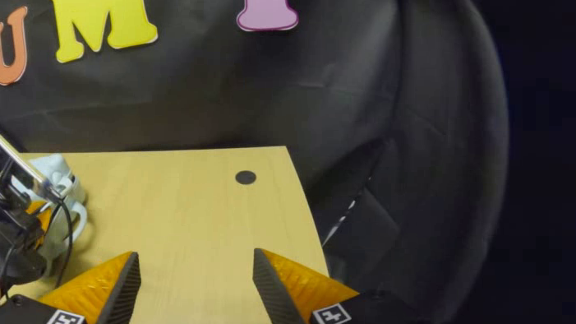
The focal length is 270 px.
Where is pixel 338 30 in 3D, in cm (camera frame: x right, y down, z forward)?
(17.8, -41.4, 66.1)

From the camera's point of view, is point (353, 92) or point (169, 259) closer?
point (169, 259)

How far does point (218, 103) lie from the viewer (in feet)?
2.343

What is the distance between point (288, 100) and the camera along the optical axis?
764 mm

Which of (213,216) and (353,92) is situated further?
(353,92)

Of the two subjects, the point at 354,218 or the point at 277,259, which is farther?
the point at 354,218

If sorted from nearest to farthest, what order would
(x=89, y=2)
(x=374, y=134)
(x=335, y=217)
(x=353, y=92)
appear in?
(x=89, y=2) < (x=353, y=92) < (x=374, y=134) < (x=335, y=217)

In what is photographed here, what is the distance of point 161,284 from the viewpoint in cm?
40.0

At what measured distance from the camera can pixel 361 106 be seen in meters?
0.840

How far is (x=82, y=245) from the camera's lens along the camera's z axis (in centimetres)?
41.2

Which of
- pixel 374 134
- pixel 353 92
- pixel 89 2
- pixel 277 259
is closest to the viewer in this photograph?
pixel 277 259

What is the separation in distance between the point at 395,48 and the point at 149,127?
0.861 metres

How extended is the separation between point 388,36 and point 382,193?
677 mm

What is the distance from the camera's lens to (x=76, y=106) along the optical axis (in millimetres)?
590

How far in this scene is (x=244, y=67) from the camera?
2.178 ft

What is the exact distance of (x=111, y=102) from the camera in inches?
24.11

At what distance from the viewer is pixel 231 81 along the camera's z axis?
680 millimetres

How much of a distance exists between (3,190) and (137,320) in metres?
0.338

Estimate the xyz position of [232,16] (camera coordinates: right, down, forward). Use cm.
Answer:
(-11.3, -42.3, 56.3)

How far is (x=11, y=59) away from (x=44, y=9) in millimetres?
262

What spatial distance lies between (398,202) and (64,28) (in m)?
1.340

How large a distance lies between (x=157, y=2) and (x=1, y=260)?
0.722m

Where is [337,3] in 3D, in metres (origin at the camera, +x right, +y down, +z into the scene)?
(0.187, -0.491, 0.608)
